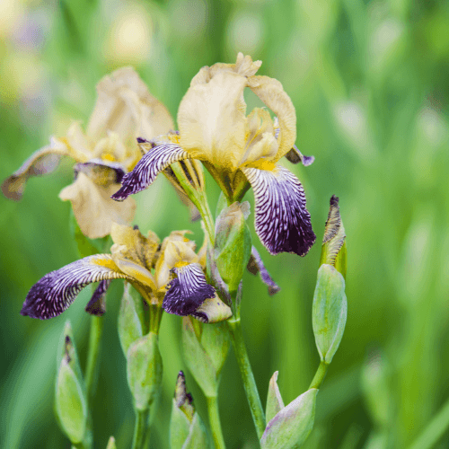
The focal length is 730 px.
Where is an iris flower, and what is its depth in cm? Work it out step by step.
Position in the image: (139, 268)
Opposite edges: (30, 290), (202, 274)
Size in pixels = sqrt((202 - 30)^2 + (290 - 274)^2) = 173 px
Actual size: about 6.1 cm
Distance = focal length * actual size / size in pixels = 730 * 6.1 / 173 = 25.7 cm
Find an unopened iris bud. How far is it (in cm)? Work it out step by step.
Position in the image: (71, 391)
Opposite edges: (66, 323), (75, 444)
Size in pixels = sqrt((75 - 66)^2 + (444 - 323)^2) = 121 px
Actual size: about 4.7 cm
Distance = focal length * actual size / size in pixels = 730 * 4.7 / 121 = 28.4 cm
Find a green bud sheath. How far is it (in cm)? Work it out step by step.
Position in the image: (329, 312)
Opposite edges: (327, 363), (330, 265)
Size in pixels = sqrt((330 - 327)^2 + (363 - 265)^2) = 98 px
Actual size: about 3.4 cm
Distance = focal length * actual size / size in pixels = 730 * 3.4 / 98 = 25.3 cm
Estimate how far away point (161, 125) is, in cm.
30.8
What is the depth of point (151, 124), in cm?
30.6
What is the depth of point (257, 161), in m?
0.250
